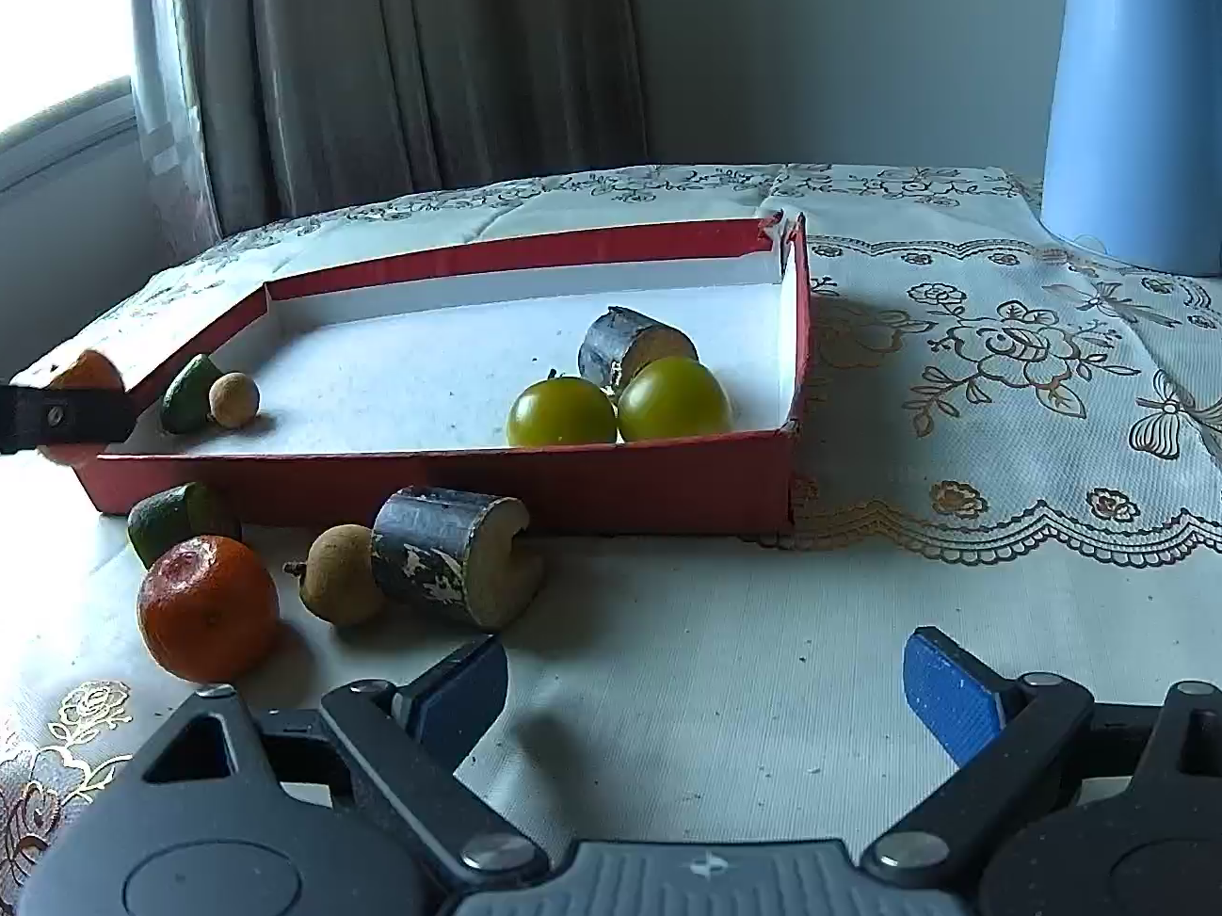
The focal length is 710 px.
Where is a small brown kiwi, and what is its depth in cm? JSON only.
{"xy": [338, 590], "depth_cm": 16.7}
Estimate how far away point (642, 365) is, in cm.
23.3
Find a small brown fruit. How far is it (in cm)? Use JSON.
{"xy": [233, 395], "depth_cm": 26.4}
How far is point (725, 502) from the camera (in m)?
0.19
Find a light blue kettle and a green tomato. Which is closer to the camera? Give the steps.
Light blue kettle: pixel (1149, 178), depth ≈ 34.3 cm
Green tomato: pixel (673, 395), depth ≈ 20.6 cm
Compare the depths: 20.6 < 34.3
Closer to the camera: green tomato
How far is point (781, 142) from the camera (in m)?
1.14
